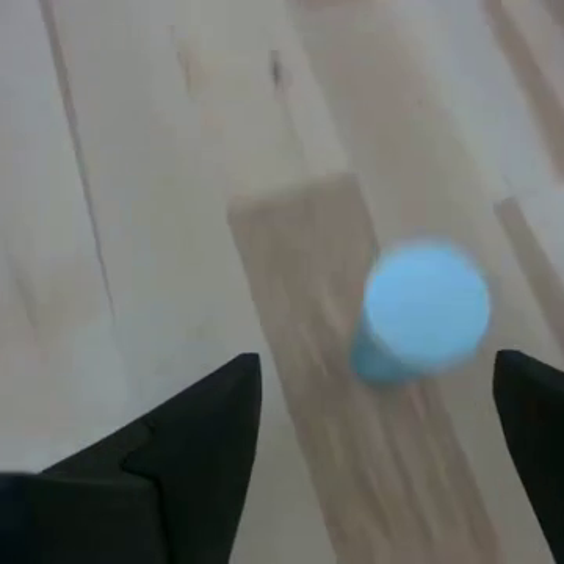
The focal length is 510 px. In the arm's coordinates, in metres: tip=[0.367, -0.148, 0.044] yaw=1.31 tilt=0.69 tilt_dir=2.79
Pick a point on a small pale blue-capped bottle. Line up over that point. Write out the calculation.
Small pale blue-capped bottle: at (425, 310)
Spot straight below the gripper: (352, 404)
Offset right in the image ≈ 0.009 m
Offset up in the image ≈ 0.012 m
Image right, in the arm's axes = (cos(yaw), sin(yaw)) = (cos(1.31), sin(1.31)) = (0.258, 0.966)
Image up, in the arm's axes = (-sin(yaw), cos(yaw)) = (-0.966, 0.258)
Move = offset right × image right + offset up × image up = 0.009 × (0.258, 0.966) + 0.012 × (-0.966, 0.258) = (-0.009, 0.012) m
New position = tip + move = (0.367, -0.148) + (-0.009, 0.012) = (0.358, -0.136) m
Distance to move = √((-0.009)² + 0.012²) = 0.015 m
Already lined up (within 0.02 m)? 0.015 < 0.02, so yes
